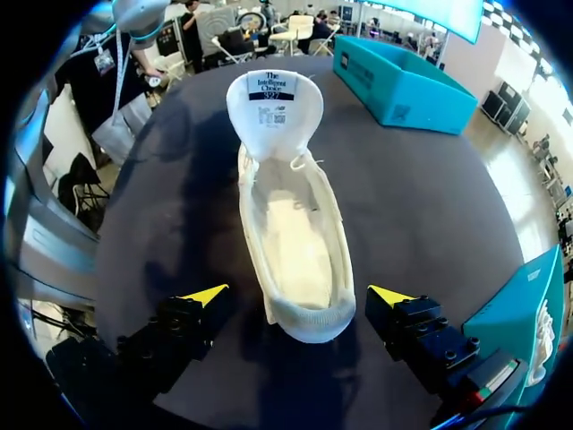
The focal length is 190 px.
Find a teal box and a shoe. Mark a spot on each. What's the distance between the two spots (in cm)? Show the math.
Teal box: pixel (406, 93), depth ≈ 26.1 cm
Shoe: pixel (291, 219), depth ≈ 23.4 cm
Difference across the image ≈ 32.9 cm
Depth difference = 26.1 − 23.4 = 2.7 cm
Distance = √(difference across the image² + depth difference²) = √(32.9² + 2.7²) = 33.0 cm
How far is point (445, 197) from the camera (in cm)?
26.5
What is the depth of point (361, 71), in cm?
33.5
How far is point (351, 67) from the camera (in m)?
0.371
